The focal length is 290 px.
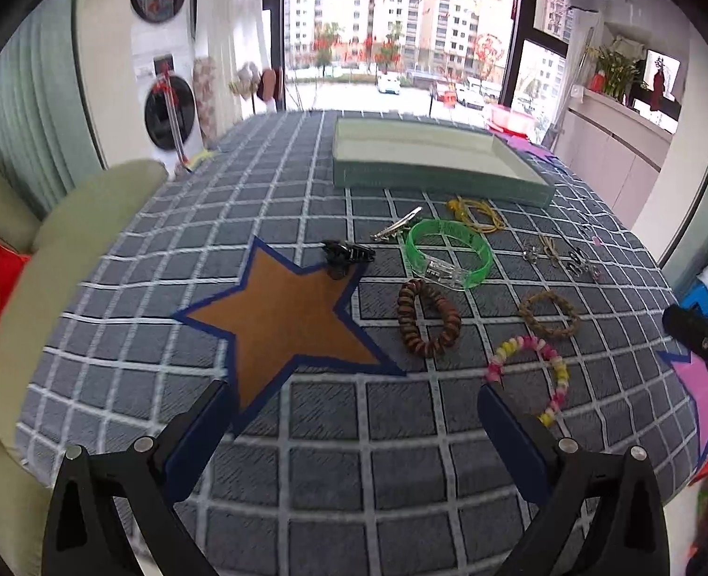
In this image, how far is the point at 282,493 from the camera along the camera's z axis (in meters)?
0.11

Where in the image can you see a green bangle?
[448, 253]

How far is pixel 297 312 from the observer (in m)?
0.19

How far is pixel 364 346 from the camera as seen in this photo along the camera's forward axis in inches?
6.88

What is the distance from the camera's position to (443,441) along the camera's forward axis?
0.14m

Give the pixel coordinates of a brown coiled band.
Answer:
(428, 323)

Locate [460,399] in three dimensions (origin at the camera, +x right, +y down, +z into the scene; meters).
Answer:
(0.062, 0.065, 0.152)

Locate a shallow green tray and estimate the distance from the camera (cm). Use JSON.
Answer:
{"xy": [436, 178], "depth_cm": 29.7}

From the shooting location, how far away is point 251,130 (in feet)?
1.57

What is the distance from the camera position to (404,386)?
158 mm

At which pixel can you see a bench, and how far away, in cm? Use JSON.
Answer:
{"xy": [332, 472], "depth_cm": 12.3}

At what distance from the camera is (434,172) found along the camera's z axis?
29.0 cm

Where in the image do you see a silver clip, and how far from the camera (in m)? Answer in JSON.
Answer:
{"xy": [396, 225], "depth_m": 0.253}

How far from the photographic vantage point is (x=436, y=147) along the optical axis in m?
0.42

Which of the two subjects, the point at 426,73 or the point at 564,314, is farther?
the point at 426,73

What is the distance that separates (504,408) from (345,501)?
0.293 feet

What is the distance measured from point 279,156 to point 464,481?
42.3 centimetres

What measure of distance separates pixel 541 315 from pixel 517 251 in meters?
0.08

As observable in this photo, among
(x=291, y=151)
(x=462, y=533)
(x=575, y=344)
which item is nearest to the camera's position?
(x=462, y=533)

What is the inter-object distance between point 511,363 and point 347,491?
13.0 centimetres

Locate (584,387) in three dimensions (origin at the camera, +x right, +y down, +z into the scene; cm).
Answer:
(16.9, 7.1, 15.2)

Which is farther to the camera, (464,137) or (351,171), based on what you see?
(464,137)
